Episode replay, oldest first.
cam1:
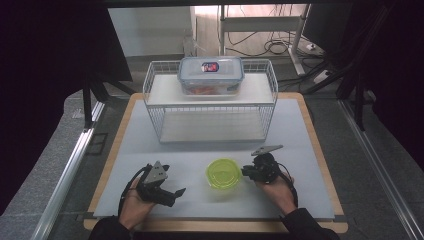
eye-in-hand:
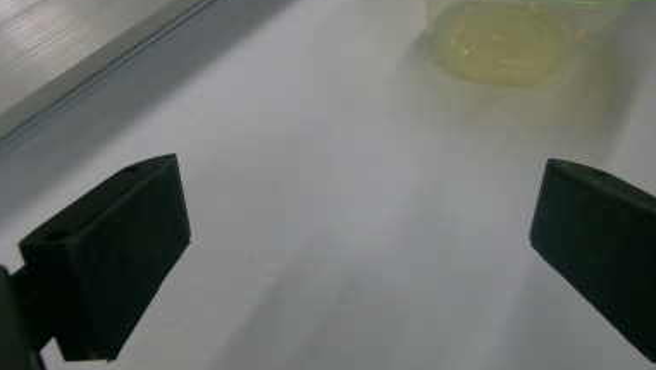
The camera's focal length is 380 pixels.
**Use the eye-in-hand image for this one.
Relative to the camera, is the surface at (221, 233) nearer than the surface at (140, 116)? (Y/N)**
Y

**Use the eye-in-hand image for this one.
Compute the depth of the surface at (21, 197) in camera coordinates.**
16.4 centimetres

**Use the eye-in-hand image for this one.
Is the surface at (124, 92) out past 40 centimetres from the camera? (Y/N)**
N

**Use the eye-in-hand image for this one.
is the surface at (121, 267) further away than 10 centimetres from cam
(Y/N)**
N

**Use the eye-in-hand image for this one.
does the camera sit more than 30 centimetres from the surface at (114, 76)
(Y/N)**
N

